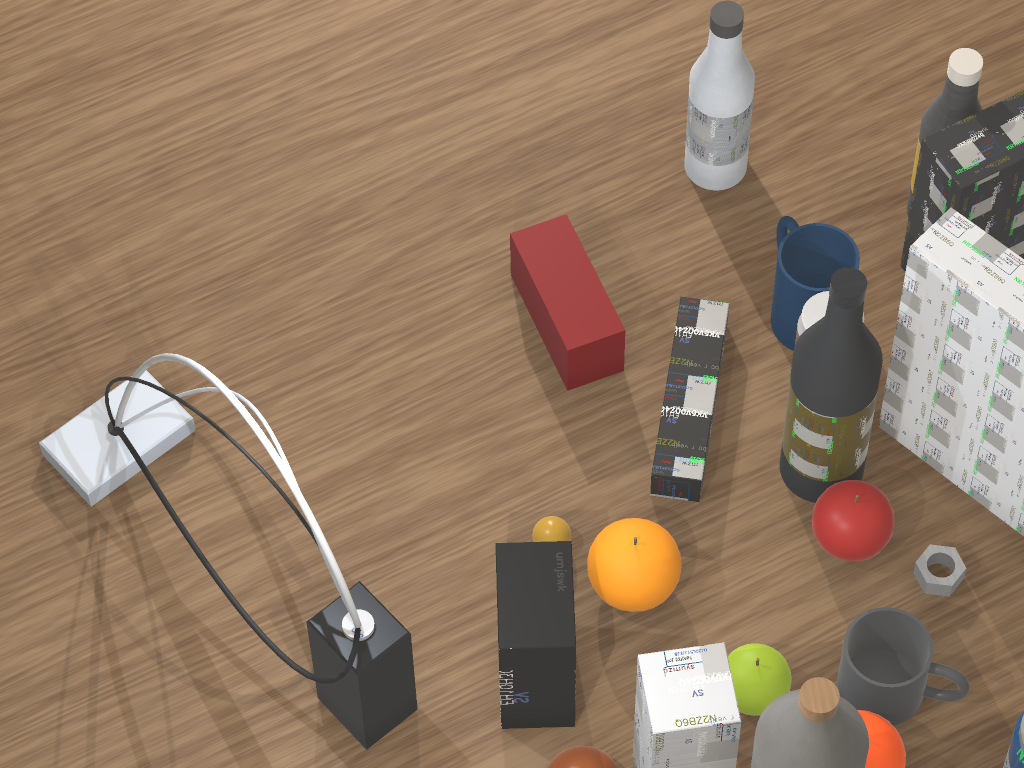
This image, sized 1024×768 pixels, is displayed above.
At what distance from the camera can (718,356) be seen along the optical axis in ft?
9.131

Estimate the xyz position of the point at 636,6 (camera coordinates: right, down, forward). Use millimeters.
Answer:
(123, -374, 3046)

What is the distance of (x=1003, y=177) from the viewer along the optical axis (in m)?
2.703

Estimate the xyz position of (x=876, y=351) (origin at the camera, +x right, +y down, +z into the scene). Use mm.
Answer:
(308, -27, 2593)

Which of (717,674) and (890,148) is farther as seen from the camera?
(890,148)

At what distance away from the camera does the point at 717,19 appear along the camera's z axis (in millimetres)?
2744

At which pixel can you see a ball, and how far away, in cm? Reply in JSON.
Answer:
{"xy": [551, 530], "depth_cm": 269.8}

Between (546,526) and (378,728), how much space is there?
238 mm

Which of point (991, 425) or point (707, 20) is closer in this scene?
point (991, 425)

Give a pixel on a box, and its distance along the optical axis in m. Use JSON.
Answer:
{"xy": [686, 709], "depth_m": 2.430}

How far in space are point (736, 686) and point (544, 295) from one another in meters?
0.416

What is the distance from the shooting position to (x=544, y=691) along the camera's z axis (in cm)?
257.4

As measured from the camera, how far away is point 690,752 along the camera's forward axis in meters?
2.461

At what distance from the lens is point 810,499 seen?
2745 mm

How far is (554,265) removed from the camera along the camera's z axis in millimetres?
2802

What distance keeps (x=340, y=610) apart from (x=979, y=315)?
580mm

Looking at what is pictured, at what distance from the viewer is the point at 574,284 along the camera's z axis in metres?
2.791

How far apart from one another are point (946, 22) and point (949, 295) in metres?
0.565

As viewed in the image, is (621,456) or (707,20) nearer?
(621,456)
